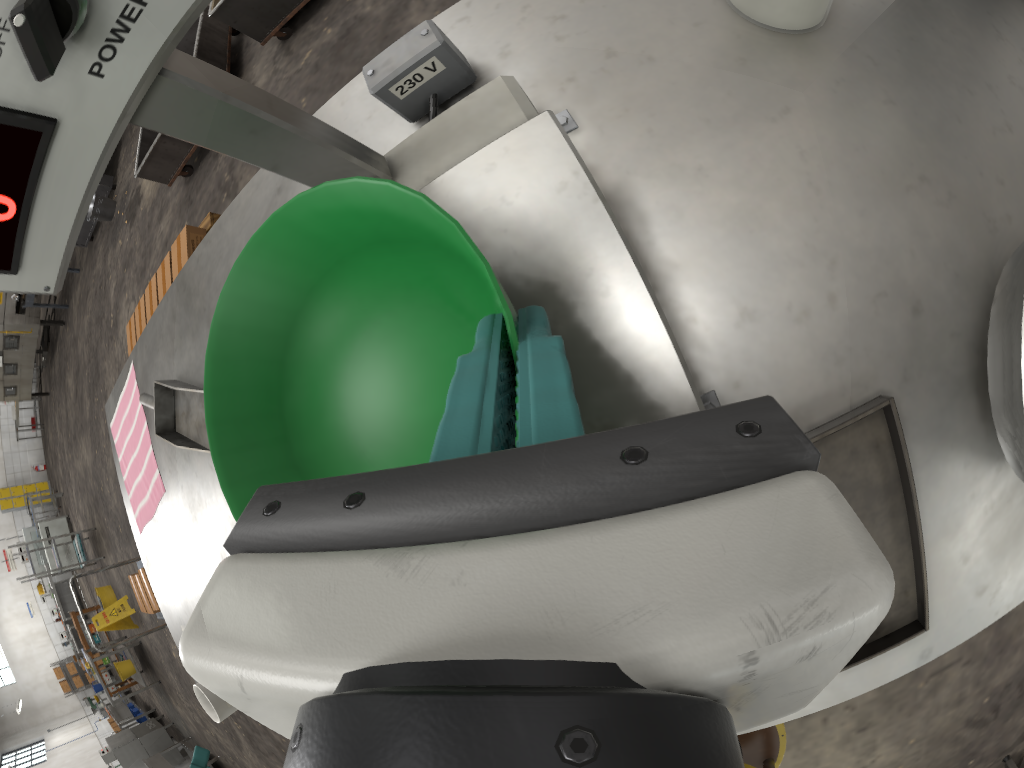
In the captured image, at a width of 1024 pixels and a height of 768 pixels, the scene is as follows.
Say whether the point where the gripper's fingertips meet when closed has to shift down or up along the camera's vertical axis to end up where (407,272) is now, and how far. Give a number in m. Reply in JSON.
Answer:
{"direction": "up", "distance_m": 0.045}

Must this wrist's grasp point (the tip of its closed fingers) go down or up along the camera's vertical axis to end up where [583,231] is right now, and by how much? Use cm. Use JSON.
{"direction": "up", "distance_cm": 6.7}

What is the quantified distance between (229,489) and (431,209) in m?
0.210

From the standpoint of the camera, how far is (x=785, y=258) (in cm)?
25.0

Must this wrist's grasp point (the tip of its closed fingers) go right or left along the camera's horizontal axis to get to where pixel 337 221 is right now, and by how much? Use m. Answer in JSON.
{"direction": "left", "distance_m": 0.098}

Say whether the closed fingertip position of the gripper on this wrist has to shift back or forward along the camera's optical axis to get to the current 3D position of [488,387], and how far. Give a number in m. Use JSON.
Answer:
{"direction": "back", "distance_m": 0.060}

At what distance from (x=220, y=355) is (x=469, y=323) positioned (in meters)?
0.163

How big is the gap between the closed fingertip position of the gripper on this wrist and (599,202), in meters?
0.108

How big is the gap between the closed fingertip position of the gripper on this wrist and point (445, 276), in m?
0.073

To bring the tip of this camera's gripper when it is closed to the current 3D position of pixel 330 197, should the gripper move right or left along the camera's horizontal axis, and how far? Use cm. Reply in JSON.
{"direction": "left", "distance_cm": 9.3}

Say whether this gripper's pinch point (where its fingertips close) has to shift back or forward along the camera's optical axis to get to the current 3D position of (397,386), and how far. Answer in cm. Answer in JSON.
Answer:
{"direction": "forward", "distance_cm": 8.7}

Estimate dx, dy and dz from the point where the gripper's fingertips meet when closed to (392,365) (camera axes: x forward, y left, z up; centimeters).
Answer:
(8.8, 8.0, -0.9)

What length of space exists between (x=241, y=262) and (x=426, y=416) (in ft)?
0.488

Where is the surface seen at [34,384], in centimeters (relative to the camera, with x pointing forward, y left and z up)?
(711.3, 1424.3, -1.5)

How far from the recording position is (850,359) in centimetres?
23.4

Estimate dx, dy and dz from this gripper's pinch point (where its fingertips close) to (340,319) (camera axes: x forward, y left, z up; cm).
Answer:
(8.7, 11.7, 2.3)

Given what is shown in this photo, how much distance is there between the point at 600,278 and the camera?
234mm

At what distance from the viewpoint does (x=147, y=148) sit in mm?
1863

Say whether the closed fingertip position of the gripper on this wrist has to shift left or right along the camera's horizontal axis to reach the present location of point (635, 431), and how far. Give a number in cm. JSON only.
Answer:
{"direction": "right", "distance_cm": 2.0}

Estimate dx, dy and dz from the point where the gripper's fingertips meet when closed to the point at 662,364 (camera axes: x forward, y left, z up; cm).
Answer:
(3.8, -7.9, -1.0)
